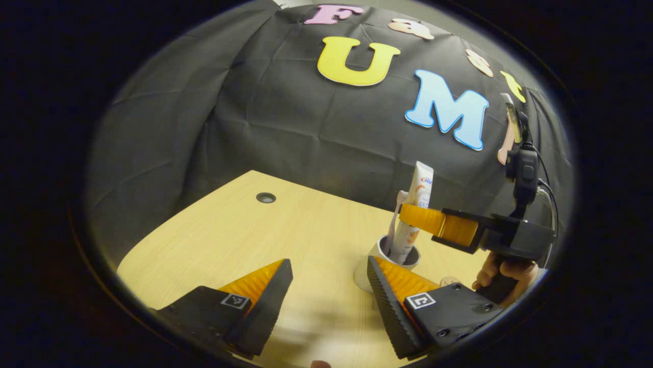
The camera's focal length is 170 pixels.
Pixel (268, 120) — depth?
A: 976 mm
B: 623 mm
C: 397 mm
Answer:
B
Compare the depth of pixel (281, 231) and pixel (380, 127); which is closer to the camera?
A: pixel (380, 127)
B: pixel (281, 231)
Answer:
B
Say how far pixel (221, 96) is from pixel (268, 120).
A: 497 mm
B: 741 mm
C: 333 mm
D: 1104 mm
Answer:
C
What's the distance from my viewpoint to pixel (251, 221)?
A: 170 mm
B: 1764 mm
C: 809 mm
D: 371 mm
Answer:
D
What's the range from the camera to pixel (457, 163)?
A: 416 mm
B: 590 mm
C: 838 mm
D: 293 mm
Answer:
B
